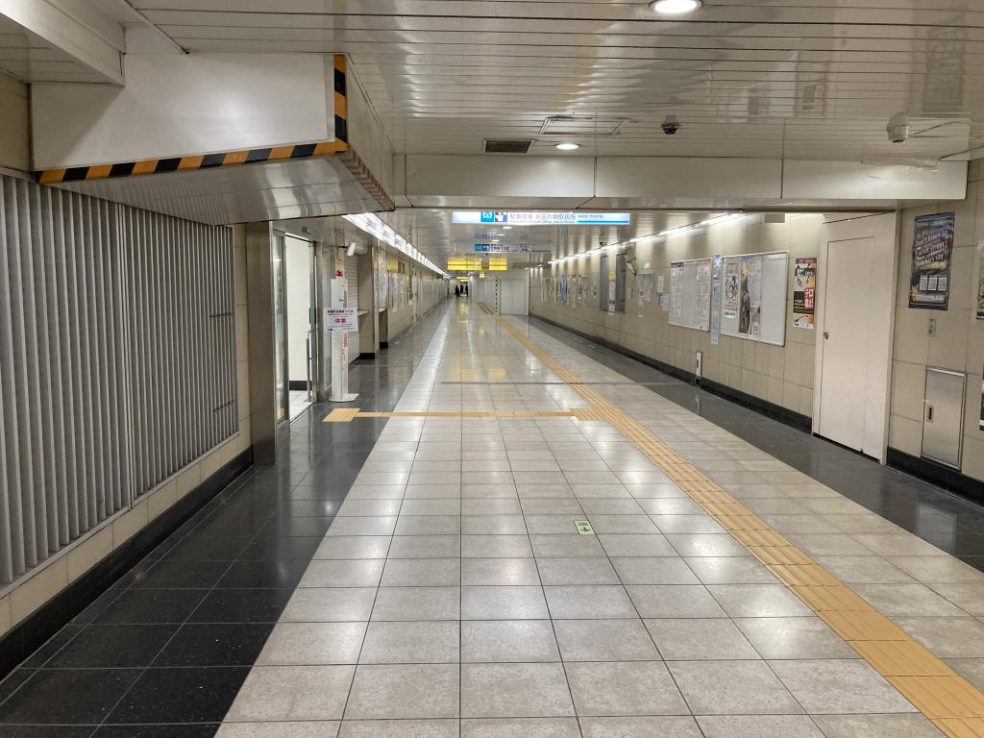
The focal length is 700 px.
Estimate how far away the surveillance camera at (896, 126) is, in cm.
469.1
